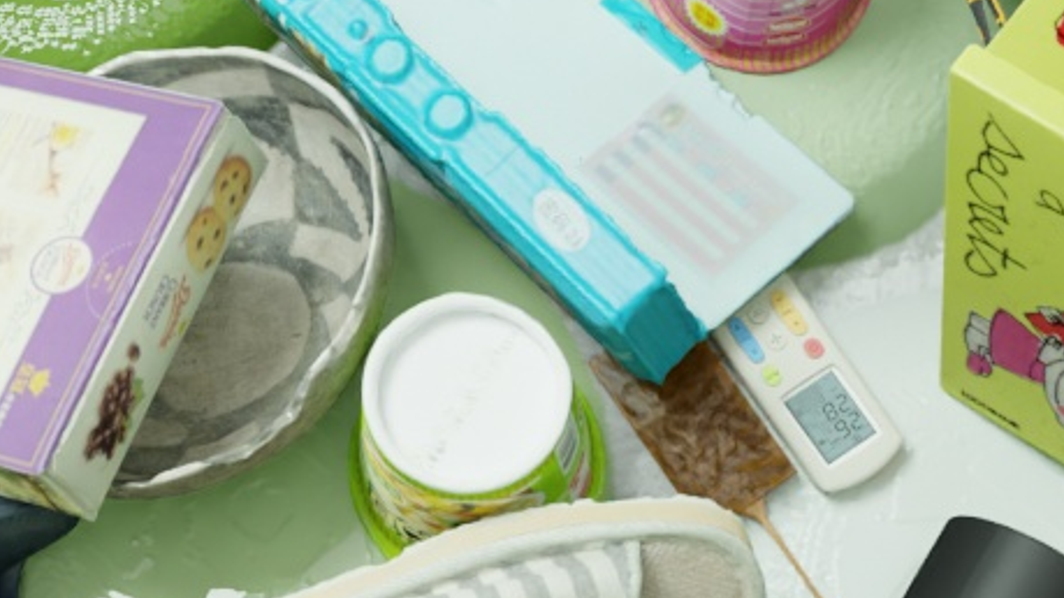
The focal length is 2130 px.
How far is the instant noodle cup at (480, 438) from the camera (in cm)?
76.4
